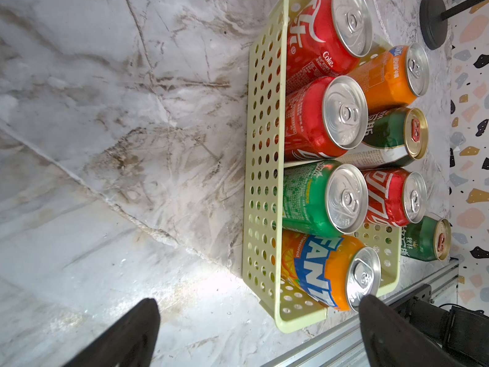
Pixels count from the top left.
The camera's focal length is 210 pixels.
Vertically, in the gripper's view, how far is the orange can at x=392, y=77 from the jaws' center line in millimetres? up by 87
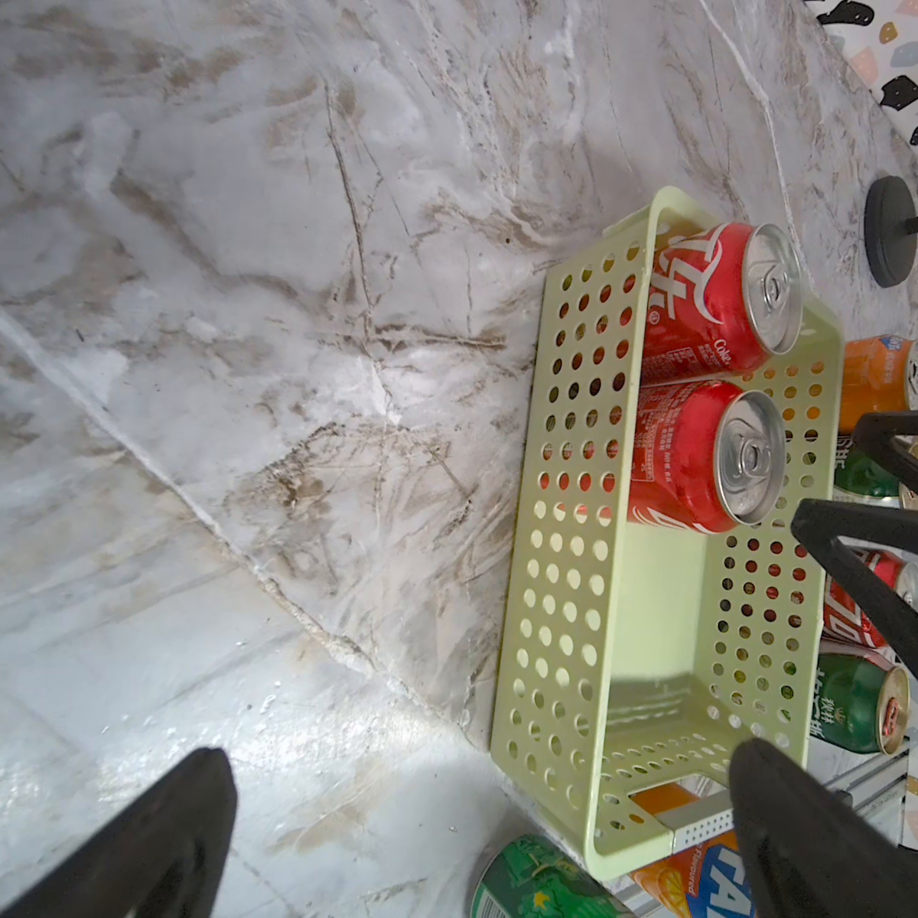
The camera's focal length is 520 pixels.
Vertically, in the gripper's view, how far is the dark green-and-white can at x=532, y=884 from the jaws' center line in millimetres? down by 214
